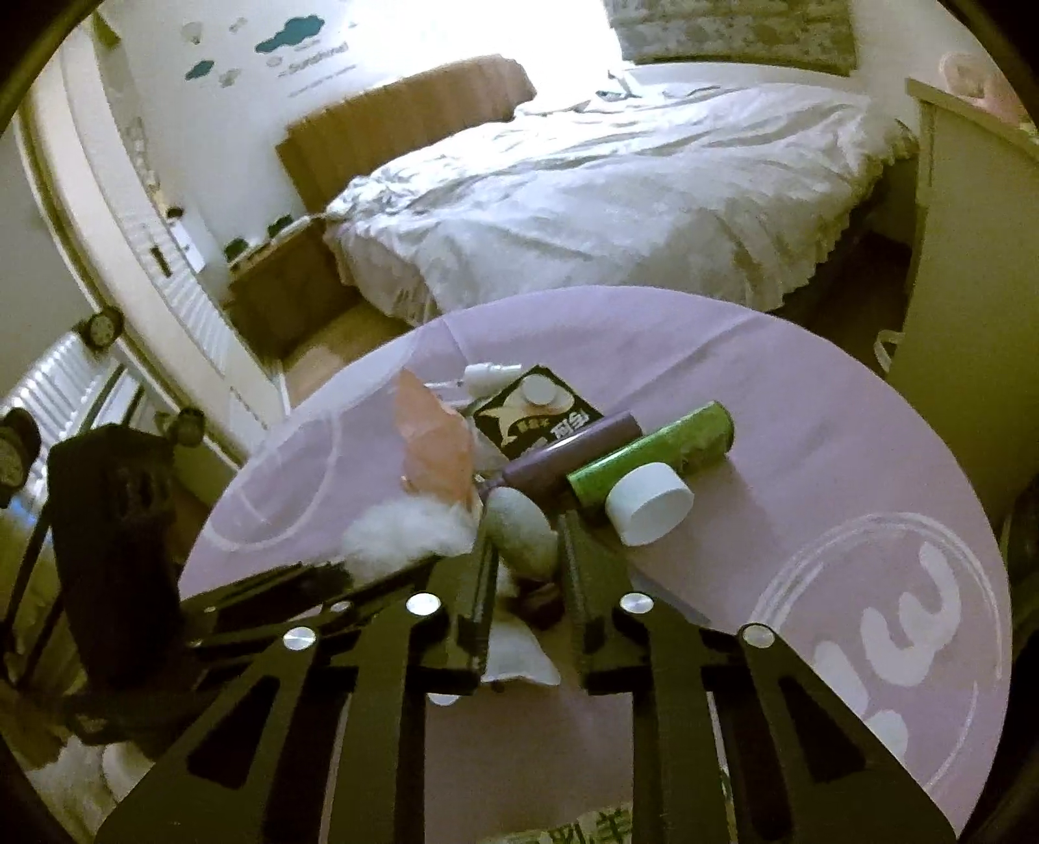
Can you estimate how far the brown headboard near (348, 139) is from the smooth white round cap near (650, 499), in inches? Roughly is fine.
95 inches
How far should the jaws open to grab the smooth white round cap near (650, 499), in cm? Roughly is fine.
4 centimetres
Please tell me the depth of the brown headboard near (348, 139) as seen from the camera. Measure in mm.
1615 millimetres
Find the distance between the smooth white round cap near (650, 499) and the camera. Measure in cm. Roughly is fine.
16 centimetres
